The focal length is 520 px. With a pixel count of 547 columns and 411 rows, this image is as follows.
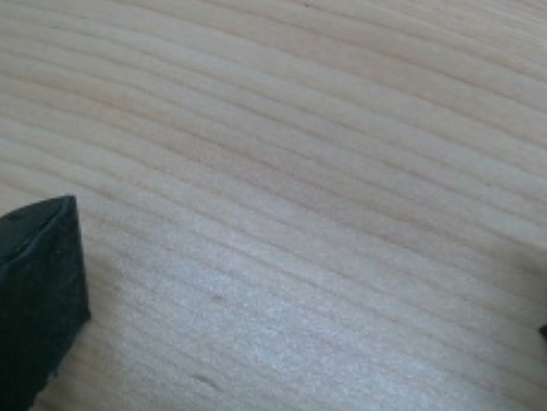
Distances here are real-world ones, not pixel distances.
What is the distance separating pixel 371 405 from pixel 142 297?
0.171ft

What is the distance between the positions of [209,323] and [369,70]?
0.078 meters

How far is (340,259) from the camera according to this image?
0.380ft

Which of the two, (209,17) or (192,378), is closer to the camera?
(192,378)

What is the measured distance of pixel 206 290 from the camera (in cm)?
11.3

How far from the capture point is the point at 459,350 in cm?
10.8

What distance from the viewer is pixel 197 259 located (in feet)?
0.380

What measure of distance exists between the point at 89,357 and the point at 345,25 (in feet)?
0.351

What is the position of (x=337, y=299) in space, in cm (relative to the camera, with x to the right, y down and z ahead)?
(1.4, 2.0, 11.2)

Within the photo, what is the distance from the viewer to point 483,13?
0.482 feet

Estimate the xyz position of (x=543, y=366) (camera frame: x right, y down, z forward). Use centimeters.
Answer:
(5.5, 3.3, 10.6)

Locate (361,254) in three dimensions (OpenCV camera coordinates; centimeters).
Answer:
(2.0, 1.1, 11.6)

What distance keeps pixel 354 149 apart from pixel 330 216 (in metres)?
0.019

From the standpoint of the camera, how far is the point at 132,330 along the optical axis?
0.109 meters

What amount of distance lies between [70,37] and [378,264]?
104 mm

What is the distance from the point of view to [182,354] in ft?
0.352

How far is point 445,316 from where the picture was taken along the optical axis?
11.0 centimetres

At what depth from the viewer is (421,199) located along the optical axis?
0.122 m

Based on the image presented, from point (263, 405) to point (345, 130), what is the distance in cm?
6.7
